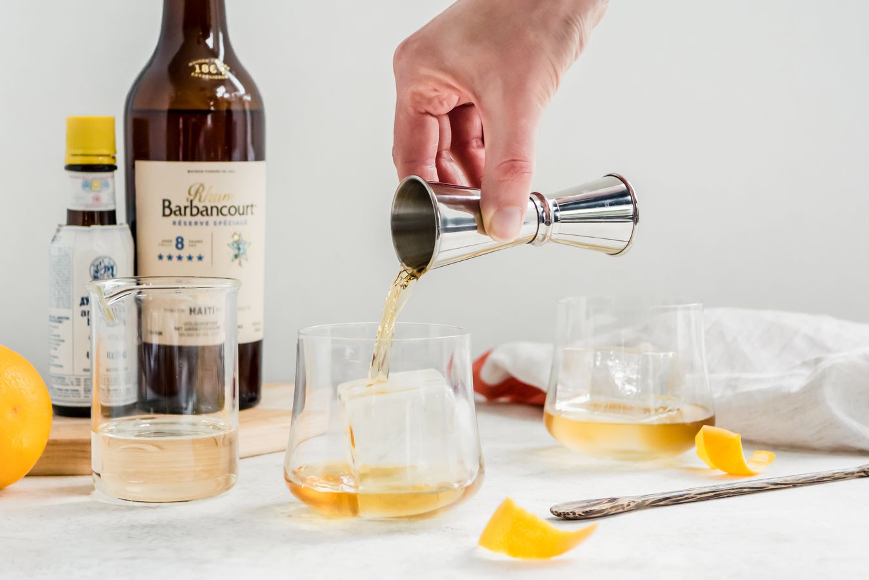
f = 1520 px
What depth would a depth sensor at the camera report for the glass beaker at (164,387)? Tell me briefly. Close to 65.7 cm.
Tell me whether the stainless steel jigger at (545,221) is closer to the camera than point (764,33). Yes
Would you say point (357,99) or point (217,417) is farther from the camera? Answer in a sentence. Point (357,99) lies farther out.
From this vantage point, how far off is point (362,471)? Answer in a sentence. I'd estimate 60.8 cm.
